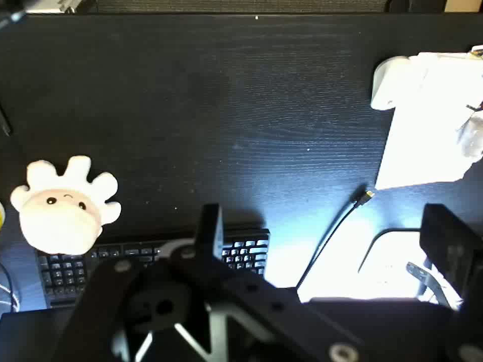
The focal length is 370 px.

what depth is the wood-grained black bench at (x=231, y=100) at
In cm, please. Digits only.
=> 60.6
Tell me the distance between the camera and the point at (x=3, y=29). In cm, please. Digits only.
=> 48.8
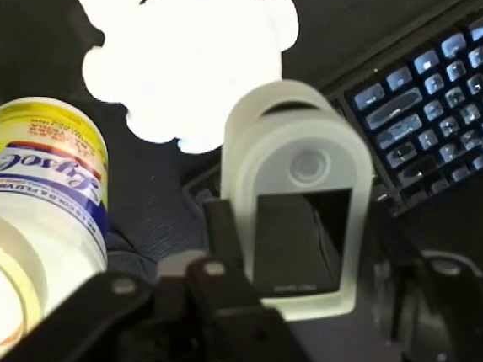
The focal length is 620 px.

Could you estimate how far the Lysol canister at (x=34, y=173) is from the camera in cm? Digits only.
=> 33.5
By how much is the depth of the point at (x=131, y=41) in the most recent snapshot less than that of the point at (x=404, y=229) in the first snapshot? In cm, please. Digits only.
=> 50.4
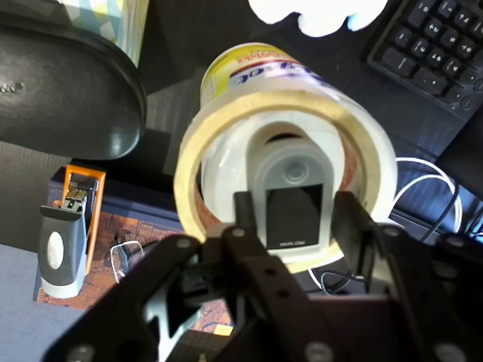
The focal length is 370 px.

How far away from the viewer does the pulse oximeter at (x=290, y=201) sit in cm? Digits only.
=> 16.2
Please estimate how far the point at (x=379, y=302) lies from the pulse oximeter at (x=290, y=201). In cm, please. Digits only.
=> 6.9
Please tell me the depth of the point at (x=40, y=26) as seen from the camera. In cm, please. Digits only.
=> 20.0
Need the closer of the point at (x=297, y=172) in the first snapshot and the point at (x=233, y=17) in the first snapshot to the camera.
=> point at (x=233, y=17) in the first snapshot
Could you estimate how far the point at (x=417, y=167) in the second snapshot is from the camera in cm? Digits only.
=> 52.4
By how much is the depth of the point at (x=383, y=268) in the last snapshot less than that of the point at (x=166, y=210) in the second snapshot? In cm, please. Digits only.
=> 42.7
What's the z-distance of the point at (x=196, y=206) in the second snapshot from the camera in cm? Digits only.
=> 51.1
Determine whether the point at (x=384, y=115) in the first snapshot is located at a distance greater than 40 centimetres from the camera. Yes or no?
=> Yes
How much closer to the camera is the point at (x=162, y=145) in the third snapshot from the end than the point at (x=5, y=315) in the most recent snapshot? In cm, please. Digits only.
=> 23.0
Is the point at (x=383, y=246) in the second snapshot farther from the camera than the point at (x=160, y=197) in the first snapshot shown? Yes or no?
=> No
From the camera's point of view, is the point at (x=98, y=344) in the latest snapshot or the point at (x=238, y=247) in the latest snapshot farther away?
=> point at (x=238, y=247) in the latest snapshot
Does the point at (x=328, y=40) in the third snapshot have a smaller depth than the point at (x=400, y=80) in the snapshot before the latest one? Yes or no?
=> Yes
